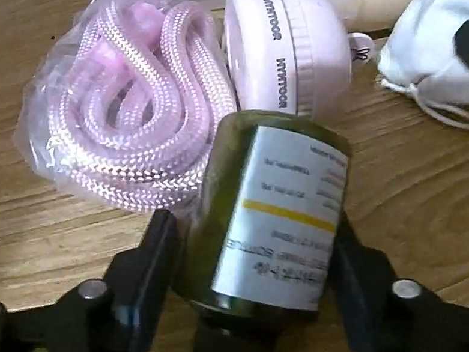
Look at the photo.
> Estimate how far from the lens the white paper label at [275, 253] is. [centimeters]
8.0 cm
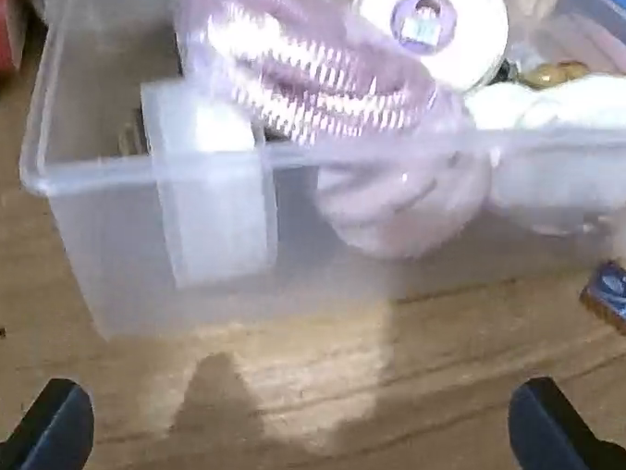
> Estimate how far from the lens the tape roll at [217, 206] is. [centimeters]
13.6 cm
